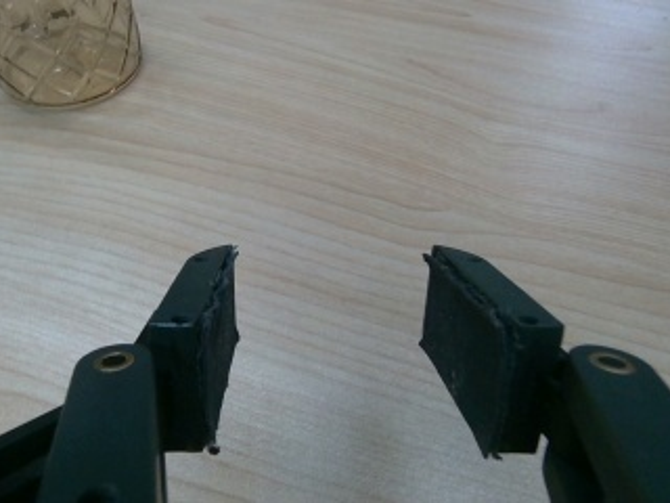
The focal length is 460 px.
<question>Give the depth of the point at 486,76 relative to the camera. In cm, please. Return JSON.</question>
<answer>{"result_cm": 23.9}</answer>
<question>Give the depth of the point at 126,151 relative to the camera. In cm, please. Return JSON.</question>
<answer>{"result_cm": 19.0}</answer>
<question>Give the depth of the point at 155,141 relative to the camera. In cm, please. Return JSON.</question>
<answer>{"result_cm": 19.4}</answer>
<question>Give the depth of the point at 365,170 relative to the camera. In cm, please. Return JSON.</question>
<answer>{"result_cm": 19.5}</answer>
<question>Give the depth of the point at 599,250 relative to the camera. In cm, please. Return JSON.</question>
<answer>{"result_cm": 18.2}</answer>
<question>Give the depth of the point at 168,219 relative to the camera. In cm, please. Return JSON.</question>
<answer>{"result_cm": 17.2}</answer>
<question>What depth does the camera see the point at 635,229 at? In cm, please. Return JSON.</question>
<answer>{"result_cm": 19.0}</answer>
